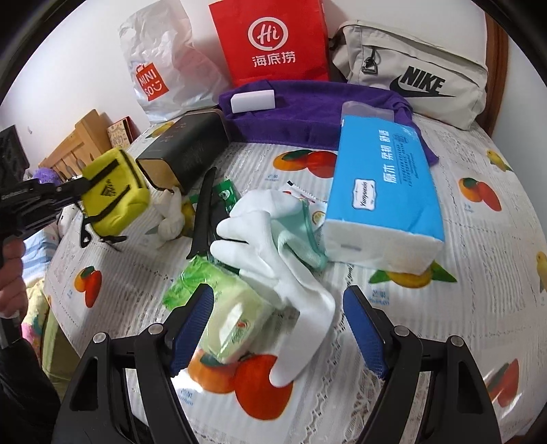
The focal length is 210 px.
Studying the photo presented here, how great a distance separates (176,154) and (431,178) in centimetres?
26.1

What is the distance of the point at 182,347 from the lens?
2.70 inches

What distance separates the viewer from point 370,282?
0.15 m

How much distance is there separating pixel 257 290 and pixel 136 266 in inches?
6.04

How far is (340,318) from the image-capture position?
142 mm

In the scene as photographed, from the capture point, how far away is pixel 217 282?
5.71 inches

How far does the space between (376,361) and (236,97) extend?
42.5 cm

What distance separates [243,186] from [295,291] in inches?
5.88

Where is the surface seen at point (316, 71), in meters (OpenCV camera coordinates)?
(0.084, -0.347, 0.351)

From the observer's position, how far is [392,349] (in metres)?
0.06

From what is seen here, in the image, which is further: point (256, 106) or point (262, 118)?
point (256, 106)

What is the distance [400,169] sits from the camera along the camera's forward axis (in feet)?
0.46

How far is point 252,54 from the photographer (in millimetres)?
338

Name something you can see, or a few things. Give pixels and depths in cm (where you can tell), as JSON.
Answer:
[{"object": "black strip", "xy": [203, 212], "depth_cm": 20.9}, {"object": "silver shopping bag", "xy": [161, 75], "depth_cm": 31.4}, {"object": "dark tin box", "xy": [188, 154], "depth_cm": 23.1}, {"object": "red paper bag", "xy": [274, 41]}, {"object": "beige sling bag", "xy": [410, 68]}, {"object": "white glove", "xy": [274, 256], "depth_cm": 14.2}]

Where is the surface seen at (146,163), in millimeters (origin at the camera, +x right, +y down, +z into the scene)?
(-172, -90, 226)

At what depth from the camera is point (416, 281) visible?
0.475ft

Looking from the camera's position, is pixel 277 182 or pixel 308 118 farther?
pixel 308 118

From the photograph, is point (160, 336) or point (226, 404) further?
point (226, 404)
